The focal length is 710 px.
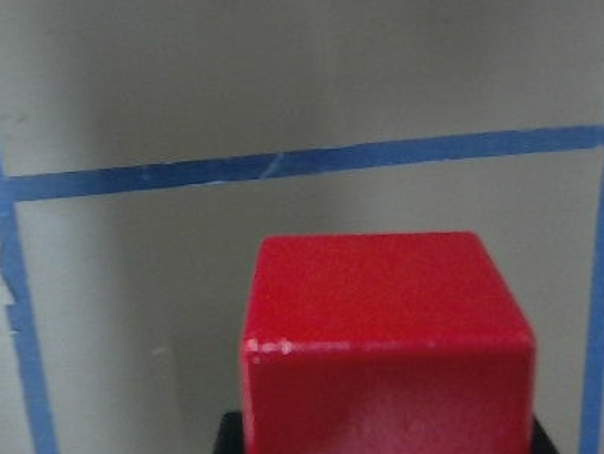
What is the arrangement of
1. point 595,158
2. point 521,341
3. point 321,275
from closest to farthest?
1. point 521,341
2. point 321,275
3. point 595,158

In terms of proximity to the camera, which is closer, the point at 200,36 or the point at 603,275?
the point at 200,36

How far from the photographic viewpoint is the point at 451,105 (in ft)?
0.89

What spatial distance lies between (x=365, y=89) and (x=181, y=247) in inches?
3.71

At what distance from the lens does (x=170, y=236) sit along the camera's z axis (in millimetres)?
279

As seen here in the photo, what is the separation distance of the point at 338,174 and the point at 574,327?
12.7 centimetres

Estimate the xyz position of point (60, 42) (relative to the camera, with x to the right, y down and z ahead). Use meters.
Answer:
(-0.085, -0.065, 0.250)

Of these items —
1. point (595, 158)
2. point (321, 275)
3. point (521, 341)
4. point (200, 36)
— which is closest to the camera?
point (521, 341)

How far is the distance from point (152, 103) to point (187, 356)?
0.347 ft

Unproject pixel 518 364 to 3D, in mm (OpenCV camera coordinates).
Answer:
(35, 22, 116)

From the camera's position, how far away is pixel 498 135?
27.6cm

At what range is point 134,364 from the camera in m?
0.30

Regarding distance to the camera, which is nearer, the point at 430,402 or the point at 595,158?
the point at 430,402

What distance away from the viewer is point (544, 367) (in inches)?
12.41

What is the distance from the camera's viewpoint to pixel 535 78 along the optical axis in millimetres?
270

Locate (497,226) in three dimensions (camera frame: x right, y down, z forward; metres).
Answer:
(0.080, 0.000, 0.290)

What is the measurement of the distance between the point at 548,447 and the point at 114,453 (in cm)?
22.6

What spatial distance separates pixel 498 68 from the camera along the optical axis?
0.27m

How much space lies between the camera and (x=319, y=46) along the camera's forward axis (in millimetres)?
259

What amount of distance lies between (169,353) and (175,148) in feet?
0.28

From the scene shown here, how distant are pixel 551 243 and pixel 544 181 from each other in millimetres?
27

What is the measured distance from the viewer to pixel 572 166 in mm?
284

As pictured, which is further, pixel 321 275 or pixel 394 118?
pixel 394 118
